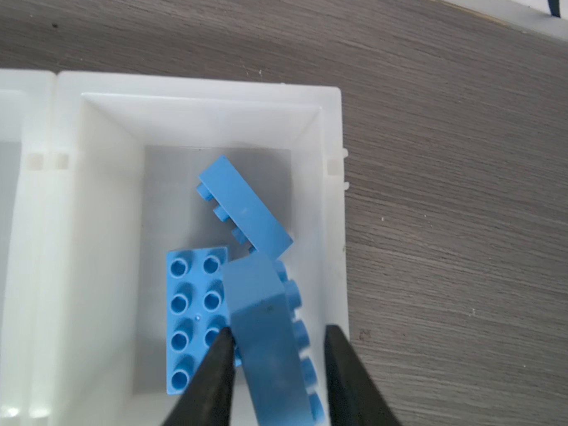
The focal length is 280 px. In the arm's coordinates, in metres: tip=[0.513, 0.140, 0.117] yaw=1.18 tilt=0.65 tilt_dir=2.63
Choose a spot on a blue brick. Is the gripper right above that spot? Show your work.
Blue brick: pixel (270, 338)
Spot straight below the gripper: (279, 339)
Error right in the image ≈ -0.004 m
Error up in the image ≈ 0.004 m
Image right, in the arm's axes = (cos(yaw), sin(yaw)) = (cos(1.18), sin(1.18)) = (0.381, 0.925)
Image up, in the arm's axes = (-sin(yaw), cos(yaw)) = (-0.925, 0.381)
Move = error right × image right + error up × image up = -0.004 × (0.381, 0.925) + 0.004 × (-0.925, 0.381) = (-0.005, -0.002) m
New position = tip + move = (0.513, 0.140) + (-0.005, -0.002) = (0.508, 0.138) m
Distance to move = √((-0.005)² + (-0.002)²) = 0.005 m
Lined up (within 0.02 m)? 0.005 < 0.02, so yes
